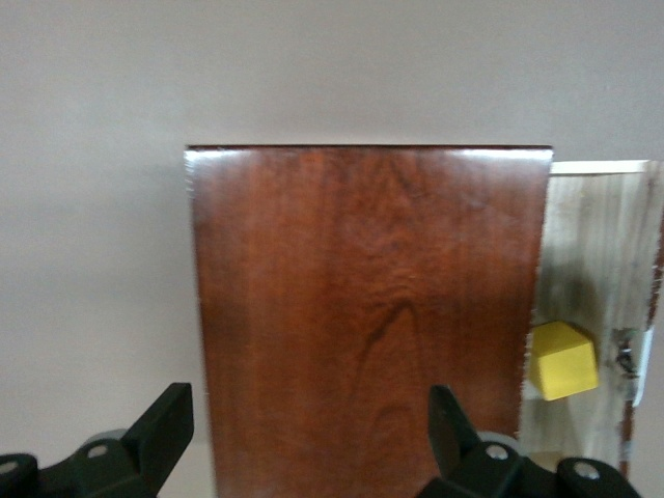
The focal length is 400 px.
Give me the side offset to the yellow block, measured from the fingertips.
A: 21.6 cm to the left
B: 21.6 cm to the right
B
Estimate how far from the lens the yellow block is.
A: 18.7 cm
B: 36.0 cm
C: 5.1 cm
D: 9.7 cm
B
